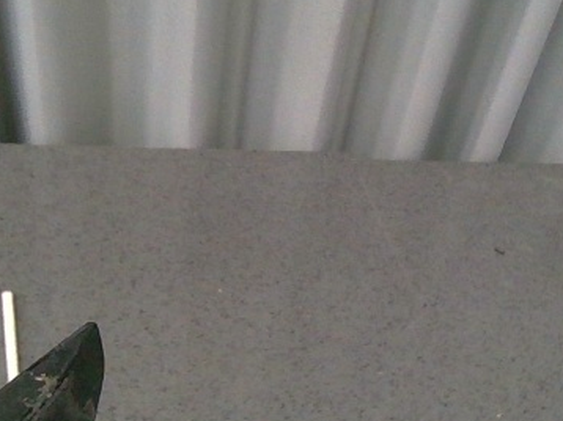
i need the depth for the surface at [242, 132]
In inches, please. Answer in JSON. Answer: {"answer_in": 28.2}
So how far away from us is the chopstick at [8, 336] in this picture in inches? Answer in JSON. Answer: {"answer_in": 16.9}
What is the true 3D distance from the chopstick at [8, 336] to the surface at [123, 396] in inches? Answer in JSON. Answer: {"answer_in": 3.7}
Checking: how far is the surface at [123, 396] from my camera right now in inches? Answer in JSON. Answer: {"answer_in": 15.9}
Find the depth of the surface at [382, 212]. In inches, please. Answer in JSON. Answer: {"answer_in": 24.0}
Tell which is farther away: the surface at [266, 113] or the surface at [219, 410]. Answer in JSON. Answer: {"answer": "surface at [266, 113]"}
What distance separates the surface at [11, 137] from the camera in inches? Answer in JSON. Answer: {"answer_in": 25.4}
